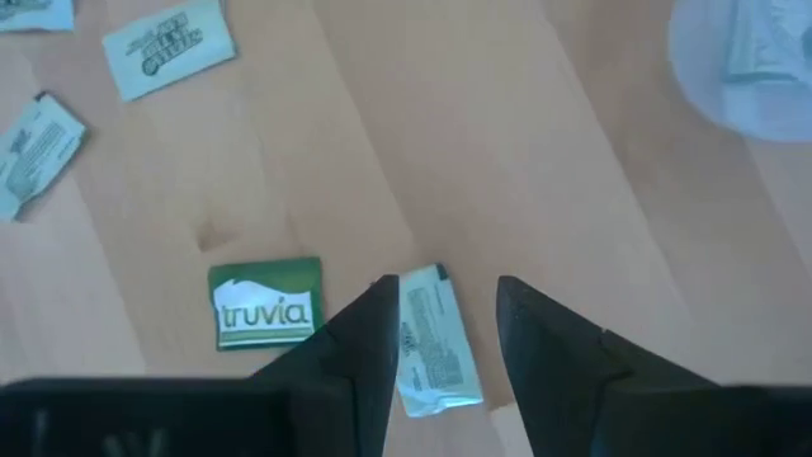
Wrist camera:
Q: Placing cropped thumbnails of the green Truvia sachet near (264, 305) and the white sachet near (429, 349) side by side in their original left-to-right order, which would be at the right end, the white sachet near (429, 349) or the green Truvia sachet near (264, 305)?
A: the white sachet
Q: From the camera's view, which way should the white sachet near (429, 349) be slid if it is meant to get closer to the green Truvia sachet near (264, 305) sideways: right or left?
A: left
